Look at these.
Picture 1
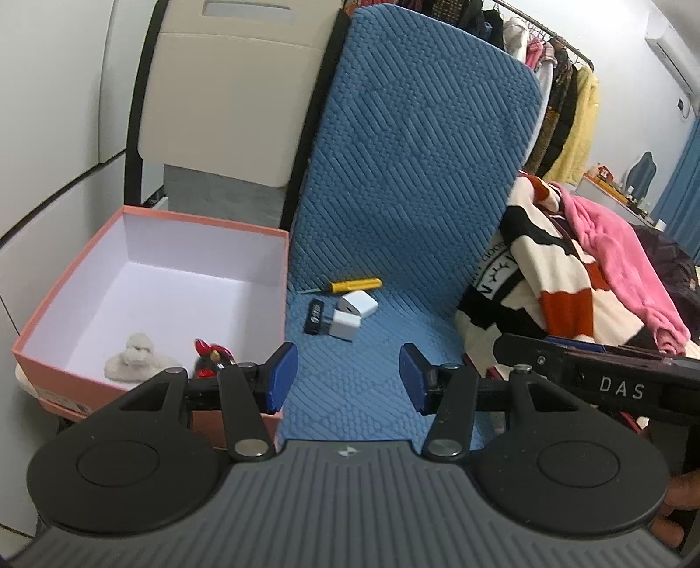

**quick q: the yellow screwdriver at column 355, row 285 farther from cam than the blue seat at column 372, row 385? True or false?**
True.

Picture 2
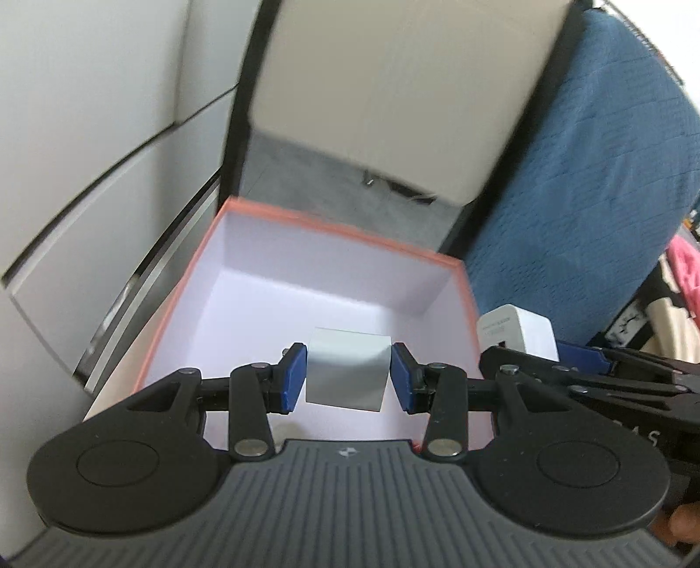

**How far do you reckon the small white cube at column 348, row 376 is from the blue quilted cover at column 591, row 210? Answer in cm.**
About 41.8 centimetres.

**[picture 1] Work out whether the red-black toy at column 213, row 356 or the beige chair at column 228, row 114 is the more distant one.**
The beige chair.

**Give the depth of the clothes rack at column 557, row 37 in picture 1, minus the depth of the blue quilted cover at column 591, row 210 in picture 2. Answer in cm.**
82.1 centimetres.

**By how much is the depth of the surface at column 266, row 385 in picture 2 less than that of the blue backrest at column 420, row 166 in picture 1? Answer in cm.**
42.0 centimetres.

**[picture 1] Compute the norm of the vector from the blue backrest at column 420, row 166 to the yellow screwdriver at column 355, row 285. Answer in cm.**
About 26.2 centimetres.

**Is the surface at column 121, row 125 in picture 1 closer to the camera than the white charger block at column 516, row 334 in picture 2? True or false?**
False.

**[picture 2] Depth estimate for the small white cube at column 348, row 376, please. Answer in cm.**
About 14.5 centimetres.

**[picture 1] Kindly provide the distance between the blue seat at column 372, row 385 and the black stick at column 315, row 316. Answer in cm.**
About 16.2 centimetres.

